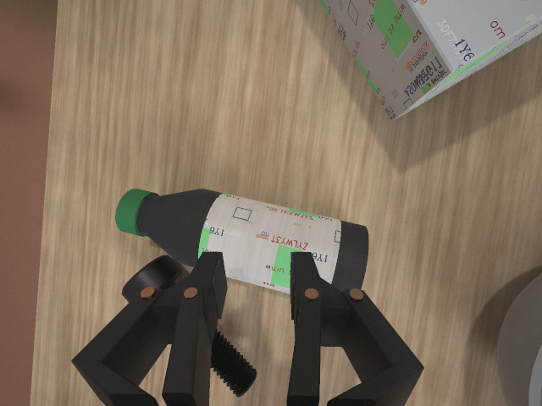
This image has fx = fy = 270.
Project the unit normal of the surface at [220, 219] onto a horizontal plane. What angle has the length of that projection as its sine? 29 deg
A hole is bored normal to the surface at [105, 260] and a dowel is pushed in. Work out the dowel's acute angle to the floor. 90 deg
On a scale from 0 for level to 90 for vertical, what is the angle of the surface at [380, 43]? 90 deg
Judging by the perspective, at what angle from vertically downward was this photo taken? 9 deg
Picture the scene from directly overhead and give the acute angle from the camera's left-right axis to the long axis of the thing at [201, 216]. 13 deg
